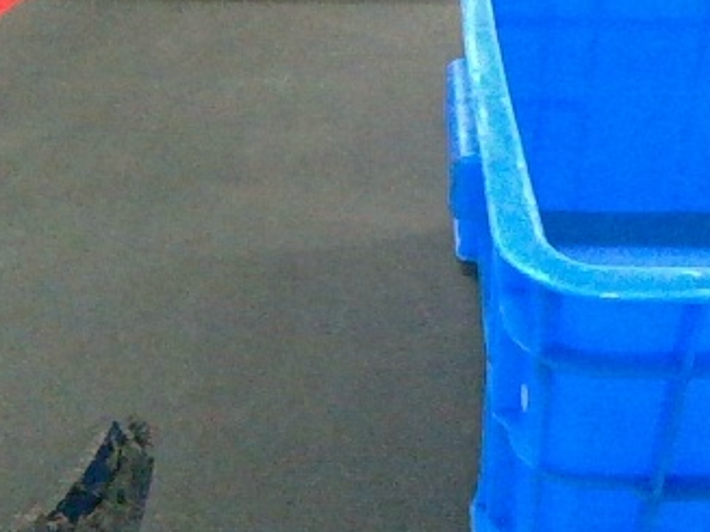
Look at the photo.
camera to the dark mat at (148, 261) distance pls ~55.8 cm
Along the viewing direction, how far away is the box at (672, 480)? ~26.3 cm
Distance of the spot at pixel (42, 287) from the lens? ~53.7 cm
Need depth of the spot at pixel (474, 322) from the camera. ~49.1 cm
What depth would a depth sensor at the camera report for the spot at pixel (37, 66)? ~87.0 cm
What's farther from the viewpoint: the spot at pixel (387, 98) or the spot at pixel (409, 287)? The spot at pixel (387, 98)
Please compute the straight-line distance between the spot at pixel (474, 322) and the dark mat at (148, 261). ~20.7 cm
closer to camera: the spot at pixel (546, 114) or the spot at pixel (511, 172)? The spot at pixel (511, 172)
